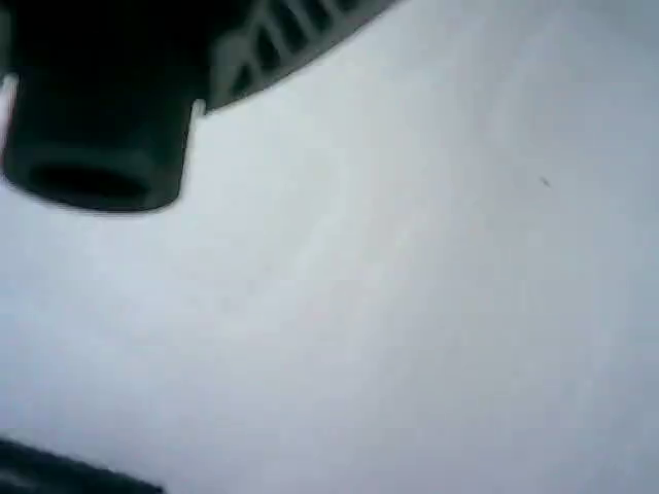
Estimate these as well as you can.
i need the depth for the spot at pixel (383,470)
28.0 cm
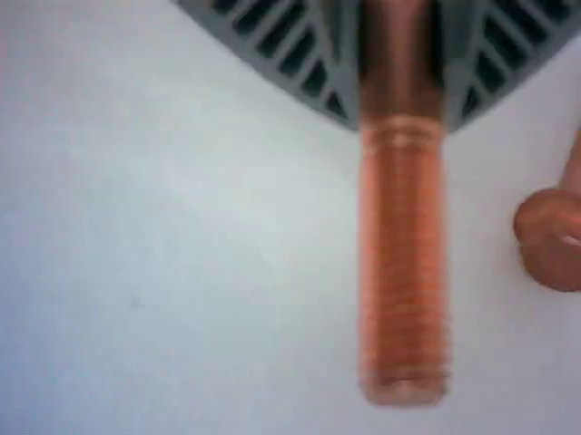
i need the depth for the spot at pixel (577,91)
12.1 cm
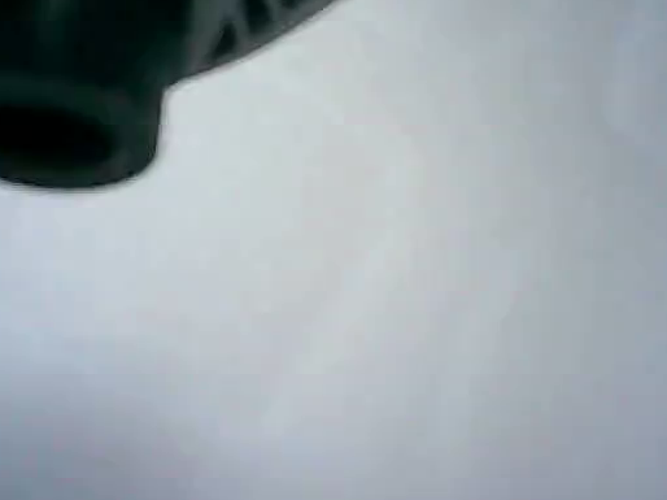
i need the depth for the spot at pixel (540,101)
17.0 cm
